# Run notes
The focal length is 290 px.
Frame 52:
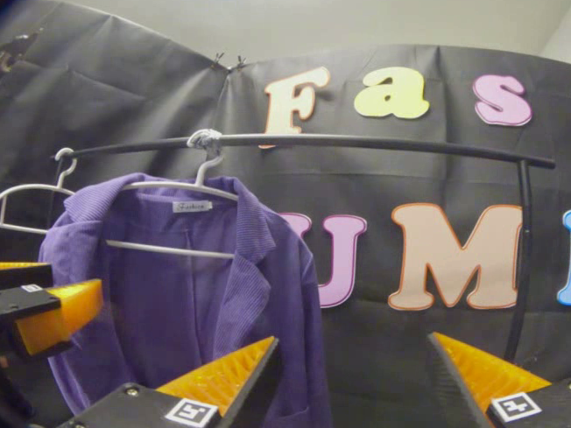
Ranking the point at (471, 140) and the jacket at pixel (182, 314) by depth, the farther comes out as the point at (471, 140).
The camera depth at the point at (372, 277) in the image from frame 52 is 71.8 cm.
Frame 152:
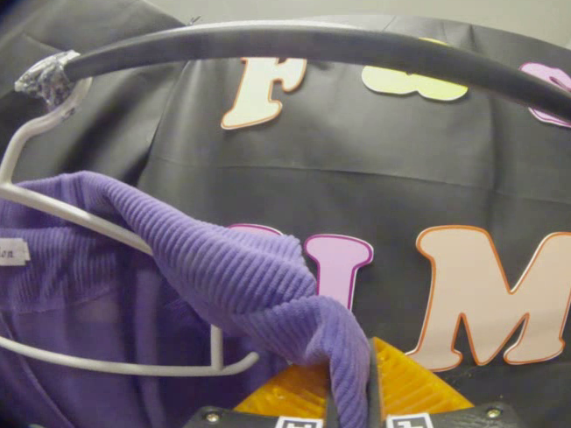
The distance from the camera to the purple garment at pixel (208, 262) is 11.2 cm.
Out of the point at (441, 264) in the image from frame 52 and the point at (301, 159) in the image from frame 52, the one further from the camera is the point at (301, 159) in the image from frame 52.
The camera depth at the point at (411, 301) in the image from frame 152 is 43.2 cm.
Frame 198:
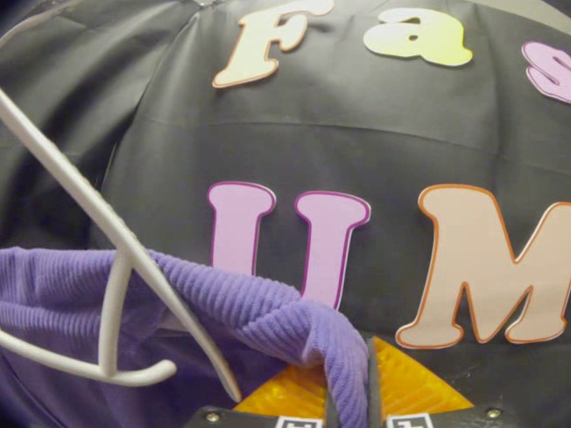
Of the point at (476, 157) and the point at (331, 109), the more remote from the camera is the point at (331, 109).
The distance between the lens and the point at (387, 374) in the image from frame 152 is 8.8 cm.
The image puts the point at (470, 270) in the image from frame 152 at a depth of 38.4 cm.
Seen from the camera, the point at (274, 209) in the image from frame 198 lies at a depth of 51.4 cm.
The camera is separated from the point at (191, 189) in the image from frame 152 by 68.5 cm.
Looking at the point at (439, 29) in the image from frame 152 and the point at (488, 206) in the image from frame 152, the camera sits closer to the point at (488, 206) in the image from frame 152.
